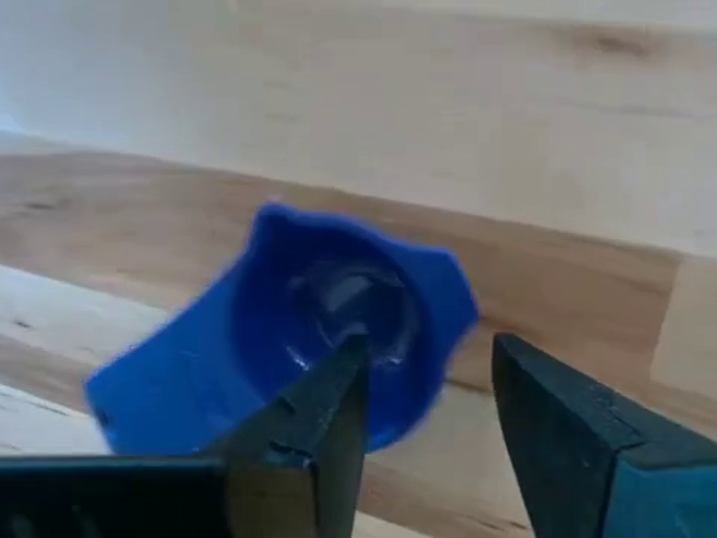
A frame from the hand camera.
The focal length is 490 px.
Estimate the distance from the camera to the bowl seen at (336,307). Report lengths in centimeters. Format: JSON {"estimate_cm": 12.3}
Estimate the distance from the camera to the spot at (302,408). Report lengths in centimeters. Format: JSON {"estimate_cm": 6.9}
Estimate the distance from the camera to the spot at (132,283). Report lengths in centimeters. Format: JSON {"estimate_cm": 15.4}
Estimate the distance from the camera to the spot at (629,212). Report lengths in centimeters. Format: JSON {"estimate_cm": 10.2}
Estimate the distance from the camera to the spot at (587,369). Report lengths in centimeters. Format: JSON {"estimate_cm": 11.1}
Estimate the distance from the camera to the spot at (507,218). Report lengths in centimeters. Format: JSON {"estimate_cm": 11.2}
